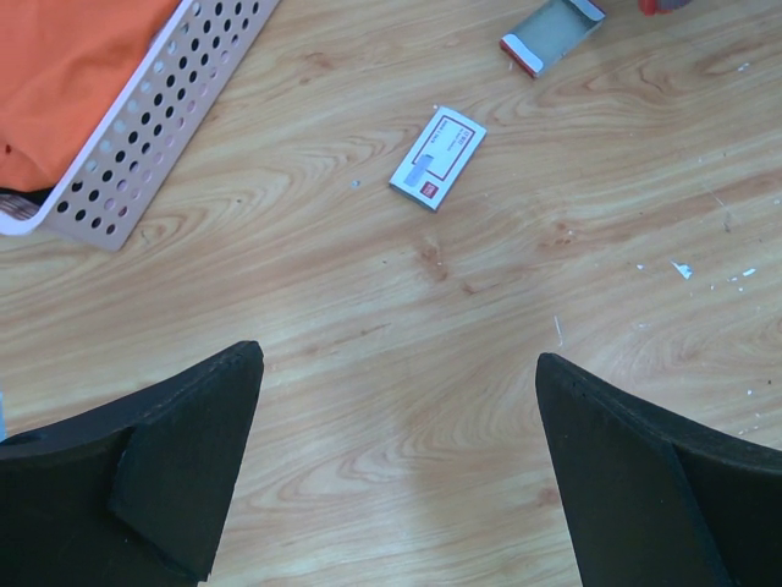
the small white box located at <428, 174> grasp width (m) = 0.037
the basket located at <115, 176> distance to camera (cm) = 30.7
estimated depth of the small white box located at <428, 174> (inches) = 13.0
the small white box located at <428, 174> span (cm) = 6.9
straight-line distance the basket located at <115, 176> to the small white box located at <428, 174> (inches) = 8.1
